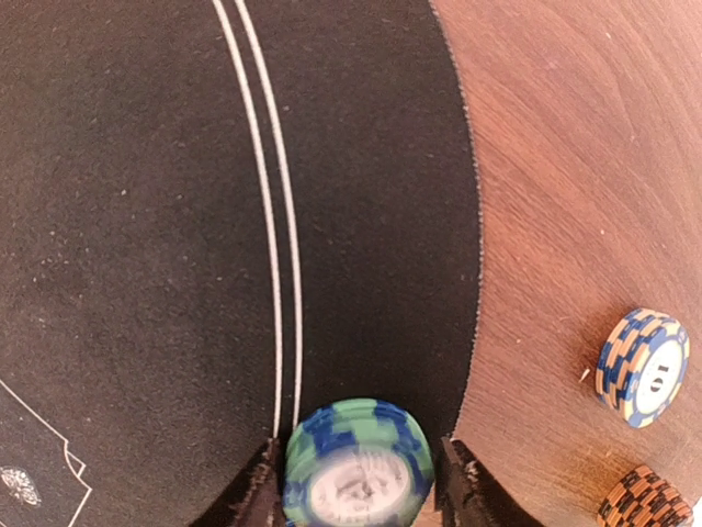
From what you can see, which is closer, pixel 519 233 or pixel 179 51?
pixel 179 51

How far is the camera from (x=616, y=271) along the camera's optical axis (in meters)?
0.105

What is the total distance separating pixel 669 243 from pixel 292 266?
13.9cm

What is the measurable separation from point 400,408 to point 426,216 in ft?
0.167

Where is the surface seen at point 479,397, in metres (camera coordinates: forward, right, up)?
(0.102, 0.037, -0.041)

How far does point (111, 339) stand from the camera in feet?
0.264

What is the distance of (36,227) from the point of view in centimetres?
7.3

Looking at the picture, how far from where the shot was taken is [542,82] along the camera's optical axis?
0.299ft

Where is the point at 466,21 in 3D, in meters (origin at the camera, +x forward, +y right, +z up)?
(0.085, 0.030, 0.066)

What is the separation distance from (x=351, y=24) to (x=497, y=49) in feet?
0.136

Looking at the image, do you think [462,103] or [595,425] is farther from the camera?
[595,425]

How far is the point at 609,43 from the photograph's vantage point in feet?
0.305

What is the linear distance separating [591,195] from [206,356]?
0.392 ft

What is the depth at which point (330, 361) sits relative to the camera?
0.090 meters

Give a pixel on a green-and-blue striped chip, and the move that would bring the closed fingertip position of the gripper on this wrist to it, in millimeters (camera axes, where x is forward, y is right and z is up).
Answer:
(358, 461), offset (-13, -1, 7)

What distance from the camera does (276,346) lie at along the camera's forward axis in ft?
0.287

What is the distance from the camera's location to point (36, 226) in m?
0.073
